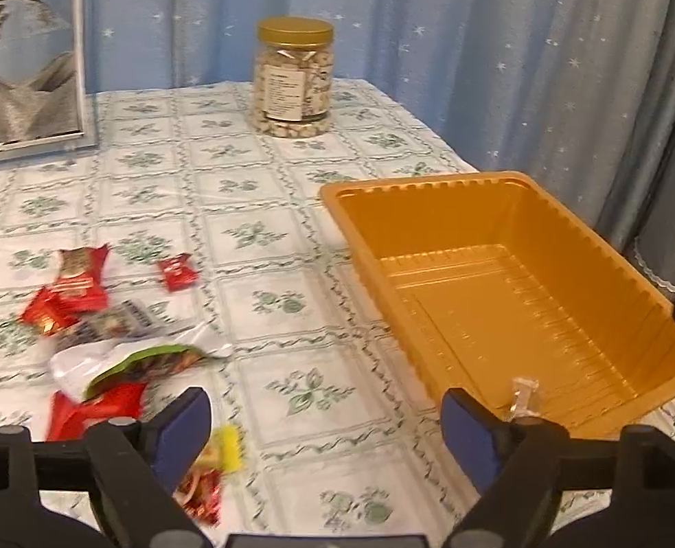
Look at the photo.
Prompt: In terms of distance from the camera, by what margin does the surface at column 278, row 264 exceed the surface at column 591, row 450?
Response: Approximately 13.0 inches.

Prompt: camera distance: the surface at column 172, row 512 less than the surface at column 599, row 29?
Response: Yes.

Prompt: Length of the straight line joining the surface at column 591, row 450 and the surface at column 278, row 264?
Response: Approximately 13.6 inches.

